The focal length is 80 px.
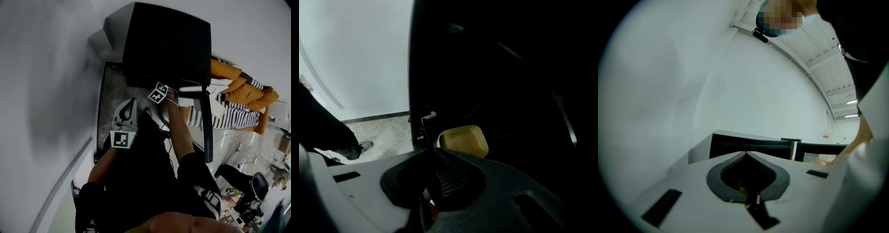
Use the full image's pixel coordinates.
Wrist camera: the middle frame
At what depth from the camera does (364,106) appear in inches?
20.94

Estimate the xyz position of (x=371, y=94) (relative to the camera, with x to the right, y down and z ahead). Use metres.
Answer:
(-0.535, -0.156, 0.465)

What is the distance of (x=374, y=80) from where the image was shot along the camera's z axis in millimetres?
390

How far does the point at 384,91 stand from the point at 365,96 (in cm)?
17.0

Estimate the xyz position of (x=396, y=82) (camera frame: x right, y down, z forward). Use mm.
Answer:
(-322, -230, 483)

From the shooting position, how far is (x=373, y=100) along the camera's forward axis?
20.75 inches

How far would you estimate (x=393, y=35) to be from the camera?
0.770 feet

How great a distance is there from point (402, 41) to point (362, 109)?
0.665 m

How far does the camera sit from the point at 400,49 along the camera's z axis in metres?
0.311

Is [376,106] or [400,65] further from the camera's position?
[376,106]

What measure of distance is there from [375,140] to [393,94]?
1.782 ft

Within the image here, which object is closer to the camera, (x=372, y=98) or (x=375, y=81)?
(x=375, y=81)

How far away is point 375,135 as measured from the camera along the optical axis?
2.290 ft

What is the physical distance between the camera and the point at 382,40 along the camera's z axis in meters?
0.230

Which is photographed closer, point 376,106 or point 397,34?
point 397,34

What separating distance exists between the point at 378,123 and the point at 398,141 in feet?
1.000

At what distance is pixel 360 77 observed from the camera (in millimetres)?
322

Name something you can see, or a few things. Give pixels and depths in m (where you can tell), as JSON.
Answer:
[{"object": "shoe", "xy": [364, 146], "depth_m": 0.575}, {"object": "yellow container", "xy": [462, 140]}, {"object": "grey floor", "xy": [384, 131], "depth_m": 0.756}, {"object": "dark fridge", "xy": [506, 50]}]
